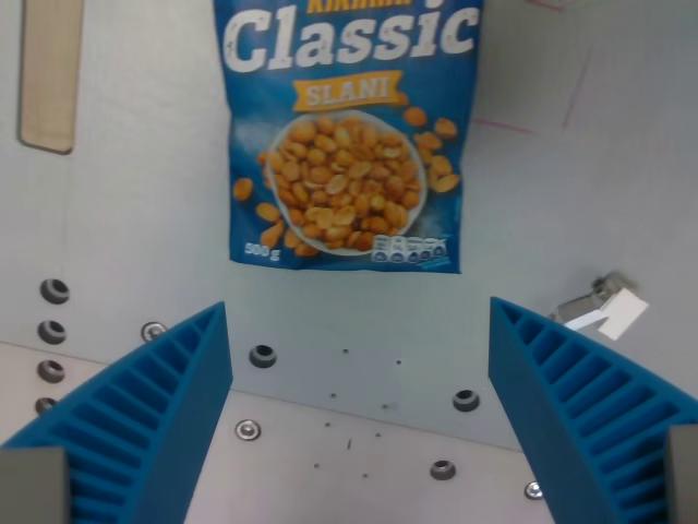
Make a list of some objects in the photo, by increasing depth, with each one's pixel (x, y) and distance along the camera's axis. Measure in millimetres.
- blue peanut bag: [348, 132], 342 mm
- wooden stick: [52, 28], 356 mm
- metal clamp: [613, 304], 397 mm

